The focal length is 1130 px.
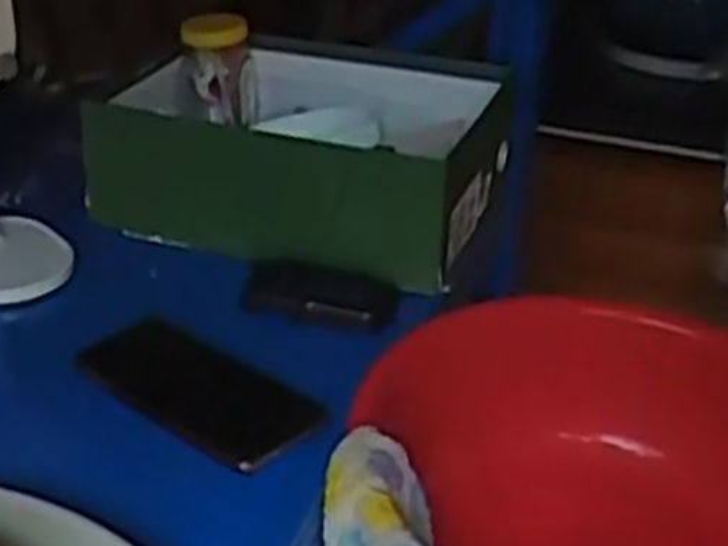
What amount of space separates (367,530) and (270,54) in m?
0.535

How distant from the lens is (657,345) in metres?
0.781

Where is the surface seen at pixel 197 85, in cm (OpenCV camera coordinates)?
(-15.3, -17.2, 103.3)

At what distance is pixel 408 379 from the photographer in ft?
2.541

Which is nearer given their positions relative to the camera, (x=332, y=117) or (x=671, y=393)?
(x=671, y=393)

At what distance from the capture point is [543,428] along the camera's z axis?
31.52 inches

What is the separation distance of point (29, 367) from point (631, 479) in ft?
1.545

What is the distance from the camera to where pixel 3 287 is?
839 mm

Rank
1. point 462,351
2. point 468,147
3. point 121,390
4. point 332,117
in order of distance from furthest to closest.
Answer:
point 332,117 > point 468,147 > point 462,351 > point 121,390

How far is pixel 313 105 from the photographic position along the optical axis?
1.033 meters

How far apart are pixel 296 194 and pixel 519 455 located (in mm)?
243

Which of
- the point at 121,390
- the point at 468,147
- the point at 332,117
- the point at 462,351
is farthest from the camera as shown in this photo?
the point at 332,117

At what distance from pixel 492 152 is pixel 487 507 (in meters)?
0.283

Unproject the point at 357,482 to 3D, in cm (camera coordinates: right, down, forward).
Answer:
(-0.4, 11.8, 63.2)

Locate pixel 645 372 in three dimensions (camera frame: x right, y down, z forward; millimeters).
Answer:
(192, 68, 786)

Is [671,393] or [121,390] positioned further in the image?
[671,393]

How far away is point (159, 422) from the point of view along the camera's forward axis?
0.679m

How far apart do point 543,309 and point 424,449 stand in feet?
0.425

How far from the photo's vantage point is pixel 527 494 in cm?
80.7

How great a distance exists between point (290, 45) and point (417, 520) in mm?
525

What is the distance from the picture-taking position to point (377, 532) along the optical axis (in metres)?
0.610

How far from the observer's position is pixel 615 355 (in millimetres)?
785

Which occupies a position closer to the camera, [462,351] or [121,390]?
[121,390]
